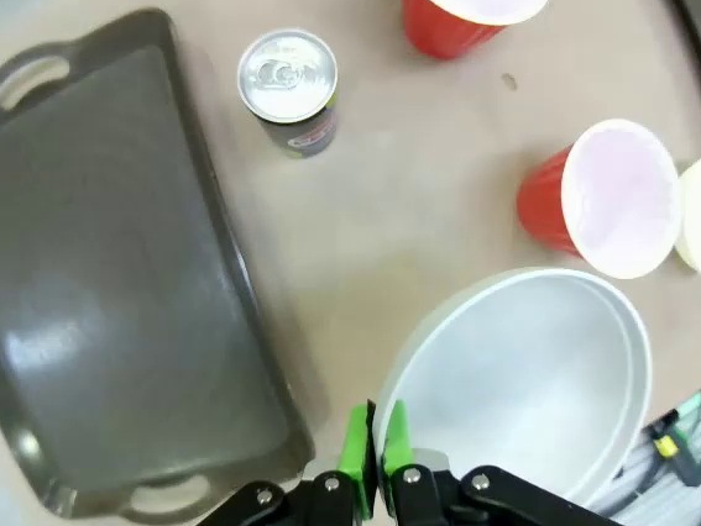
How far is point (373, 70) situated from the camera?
321mm

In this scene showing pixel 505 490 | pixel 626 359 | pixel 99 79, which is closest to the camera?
pixel 505 490

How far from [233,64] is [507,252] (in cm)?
26.0

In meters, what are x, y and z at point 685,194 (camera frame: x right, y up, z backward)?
(0.279, 0.056, -0.297)

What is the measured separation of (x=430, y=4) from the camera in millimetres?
224

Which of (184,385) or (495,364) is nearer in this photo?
(495,364)

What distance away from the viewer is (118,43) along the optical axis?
29.7 cm

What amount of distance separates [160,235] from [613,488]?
0.675 metres

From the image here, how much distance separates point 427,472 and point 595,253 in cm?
19.2

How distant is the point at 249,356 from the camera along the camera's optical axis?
13.19 inches

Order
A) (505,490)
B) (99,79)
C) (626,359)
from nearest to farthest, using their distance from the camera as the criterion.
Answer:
(505,490) < (626,359) < (99,79)

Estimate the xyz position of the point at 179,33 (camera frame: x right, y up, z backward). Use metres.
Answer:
(-0.138, 0.184, -0.310)

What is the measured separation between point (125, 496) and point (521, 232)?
0.417 metres

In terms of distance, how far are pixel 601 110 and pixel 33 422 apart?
23.27 inches

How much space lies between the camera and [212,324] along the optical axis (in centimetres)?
33.1

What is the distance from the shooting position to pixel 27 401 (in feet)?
1.080

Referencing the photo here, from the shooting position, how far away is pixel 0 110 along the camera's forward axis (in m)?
0.298

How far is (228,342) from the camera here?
0.333 meters

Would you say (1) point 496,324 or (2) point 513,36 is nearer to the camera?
(1) point 496,324

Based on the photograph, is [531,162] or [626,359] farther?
[531,162]

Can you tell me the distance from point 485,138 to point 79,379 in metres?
0.392

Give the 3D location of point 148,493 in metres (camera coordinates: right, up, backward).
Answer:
(-0.182, -0.208, -0.339)

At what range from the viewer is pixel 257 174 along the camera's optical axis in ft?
1.062
